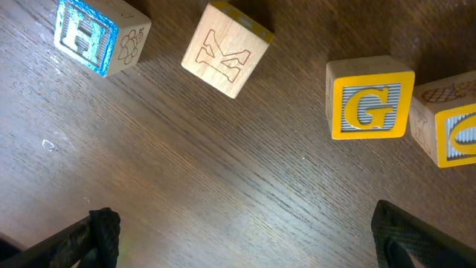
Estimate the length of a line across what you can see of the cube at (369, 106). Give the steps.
Actual size ~ 3.9 cm
Endpoints: (368, 58), (371, 138)
Apparent size = sqrt((371 - 368)**2 + (138 - 58)**2) = 80 px
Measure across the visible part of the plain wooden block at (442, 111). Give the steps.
Actual size ~ 4.2 cm
Endpoints: (442, 80), (442, 167)
Apparent size = 167 - 80 = 87 px
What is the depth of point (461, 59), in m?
0.114
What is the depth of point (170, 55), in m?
0.142
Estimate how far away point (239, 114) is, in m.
0.152
